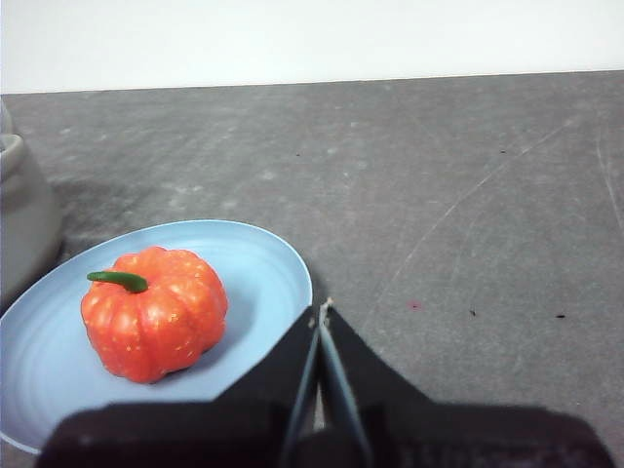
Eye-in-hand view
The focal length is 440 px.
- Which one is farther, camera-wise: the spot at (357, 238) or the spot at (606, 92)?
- I think the spot at (606, 92).
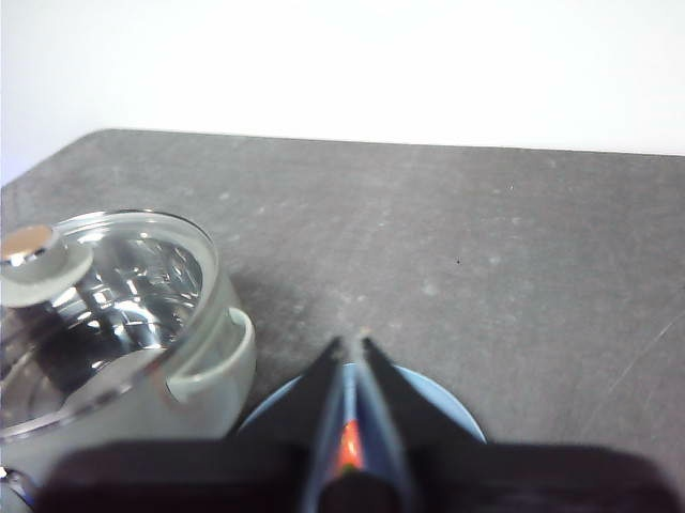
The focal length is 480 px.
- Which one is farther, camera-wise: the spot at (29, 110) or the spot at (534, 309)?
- I think the spot at (29, 110).
